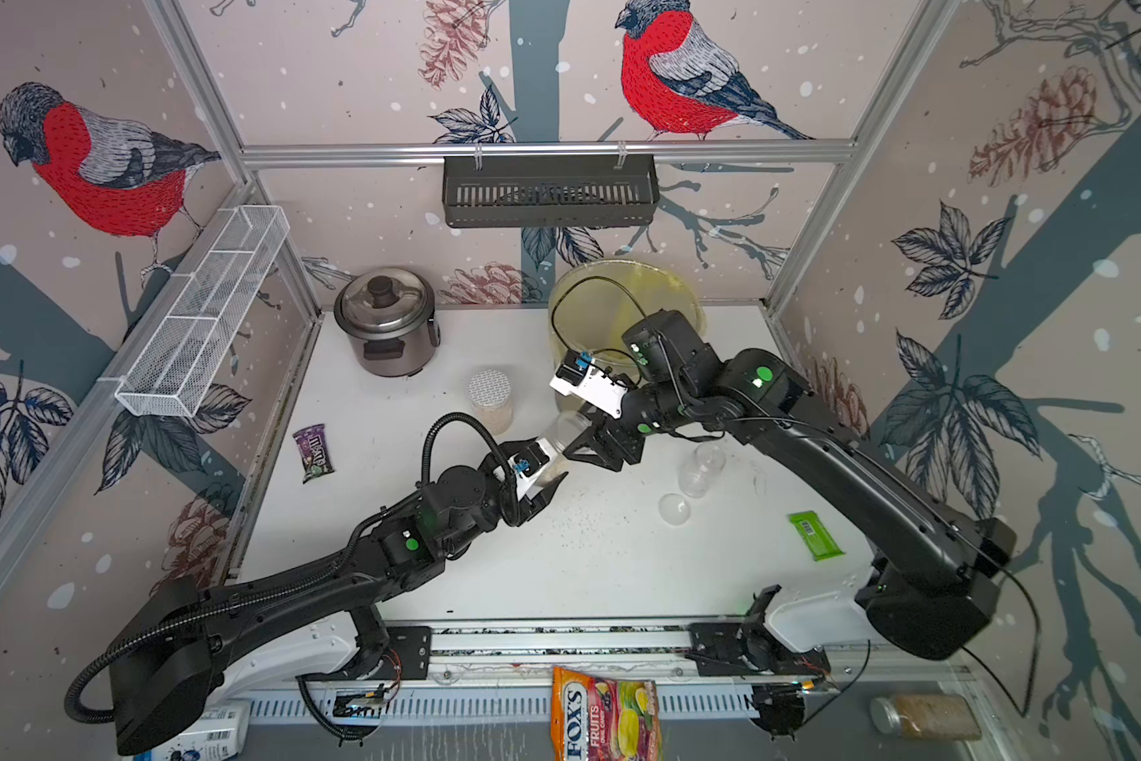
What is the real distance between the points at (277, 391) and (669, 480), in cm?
89.9
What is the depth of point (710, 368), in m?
0.507
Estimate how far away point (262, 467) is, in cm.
101.7
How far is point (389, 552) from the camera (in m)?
0.574
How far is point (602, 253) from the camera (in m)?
1.175
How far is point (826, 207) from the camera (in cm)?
102.9
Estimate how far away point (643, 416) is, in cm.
55.3
